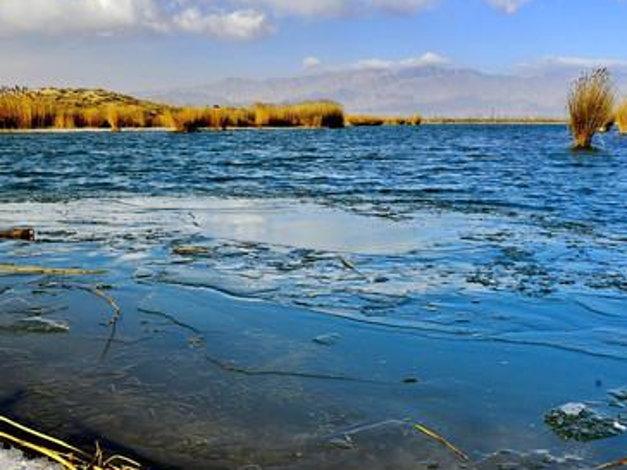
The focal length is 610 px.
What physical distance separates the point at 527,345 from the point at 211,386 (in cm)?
169

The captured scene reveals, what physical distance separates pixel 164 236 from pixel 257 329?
3.18 m

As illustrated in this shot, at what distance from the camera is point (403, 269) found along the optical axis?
484 cm

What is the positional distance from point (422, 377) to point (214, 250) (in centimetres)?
316

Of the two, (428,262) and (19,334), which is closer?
(19,334)

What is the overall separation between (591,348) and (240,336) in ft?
6.06

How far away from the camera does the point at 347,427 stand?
7.43 ft

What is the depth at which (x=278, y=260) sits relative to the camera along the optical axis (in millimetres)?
5126

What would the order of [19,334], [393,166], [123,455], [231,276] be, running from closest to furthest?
1. [123,455]
2. [19,334]
3. [231,276]
4. [393,166]

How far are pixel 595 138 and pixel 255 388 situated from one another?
105ft

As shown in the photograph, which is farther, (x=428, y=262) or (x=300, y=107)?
(x=300, y=107)

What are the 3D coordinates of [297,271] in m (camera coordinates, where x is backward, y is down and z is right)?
(-4.75, 0.29, -0.13)

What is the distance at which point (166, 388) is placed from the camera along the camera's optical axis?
8.41 feet

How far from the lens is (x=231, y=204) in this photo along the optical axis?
8.94 metres

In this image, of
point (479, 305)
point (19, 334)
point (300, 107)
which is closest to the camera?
point (19, 334)

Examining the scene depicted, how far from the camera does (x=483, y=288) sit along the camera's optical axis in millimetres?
4308

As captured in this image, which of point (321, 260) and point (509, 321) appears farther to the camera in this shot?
point (321, 260)

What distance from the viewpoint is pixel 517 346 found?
10.4ft

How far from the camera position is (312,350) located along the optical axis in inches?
120

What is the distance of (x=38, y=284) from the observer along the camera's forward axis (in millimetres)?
4246

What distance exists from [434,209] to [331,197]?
1893 mm

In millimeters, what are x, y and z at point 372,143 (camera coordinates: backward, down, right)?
(-29030, -4187, 2744)

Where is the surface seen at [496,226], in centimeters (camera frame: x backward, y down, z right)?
(-710, -8, 210)
